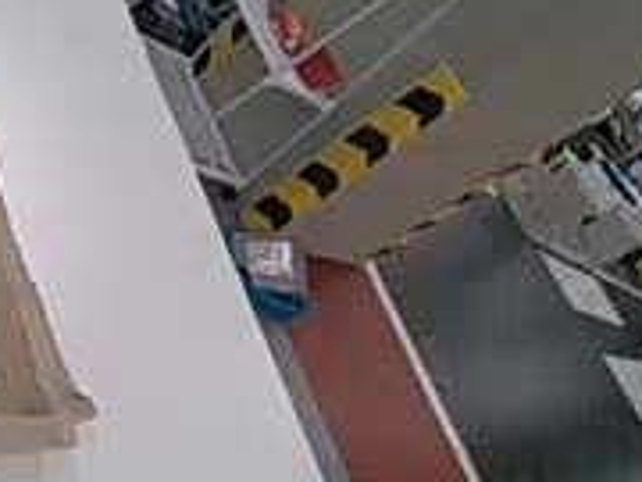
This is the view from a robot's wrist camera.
What distance is point (586,212) from the camera at in cm? No need to be exact. Spell it out.
Answer: Six hundred seventy-three centimetres
How much distance lies between point (586,212) and point (597,305), point to point in cm? No need to be exact. Spell it out.
Answer: One hundred one centimetres
which is nearer, point (112,269) or point (522,80)
Answer: Point (112,269)
Report the depth value at point (522,73). Answer in cm. No need to be exact. Spell it out.
Answer: Two hundred thirty-three centimetres
How far does point (386,373) sit from point (551,408) in cm? No need to be exact. Spell it out.
Answer: One hundred seventy-nine centimetres
